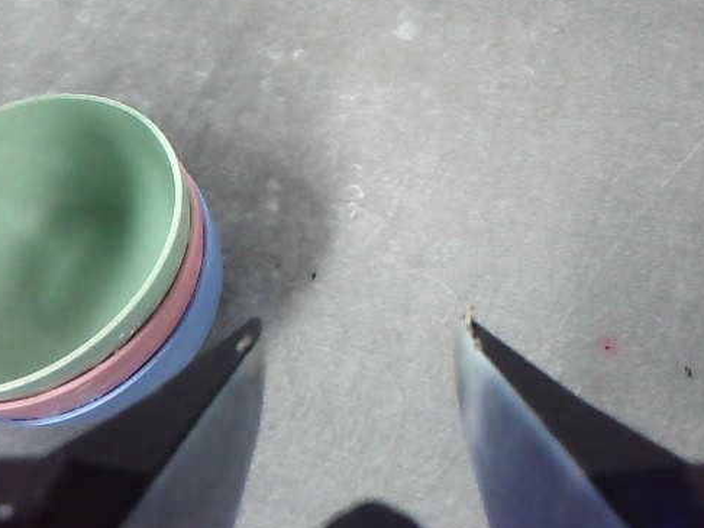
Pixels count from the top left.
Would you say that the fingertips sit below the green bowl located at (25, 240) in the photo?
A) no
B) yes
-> B) yes
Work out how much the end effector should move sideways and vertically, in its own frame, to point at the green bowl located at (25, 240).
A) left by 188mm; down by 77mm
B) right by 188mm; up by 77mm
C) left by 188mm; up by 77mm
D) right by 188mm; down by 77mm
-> A) left by 188mm; down by 77mm
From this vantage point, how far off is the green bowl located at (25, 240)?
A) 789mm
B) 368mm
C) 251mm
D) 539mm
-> B) 368mm
